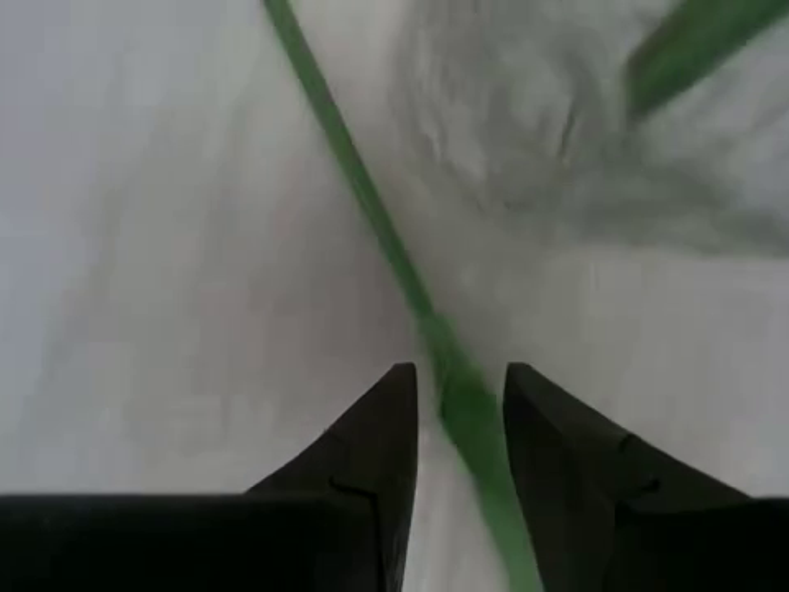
<question>If I'm looking through this camera, how far away is the stem at column 355, row 165, in millimeters?</question>
<answer>115</answer>
<question>Gripper-frame vertical error to the stem at column 355, row 165, in millimeters?</question>
<answer>up: 43</answer>
<question>sideways move needed to align with the stem at column 355, row 165, in millimeters?</question>
<answer>left: 23</answer>
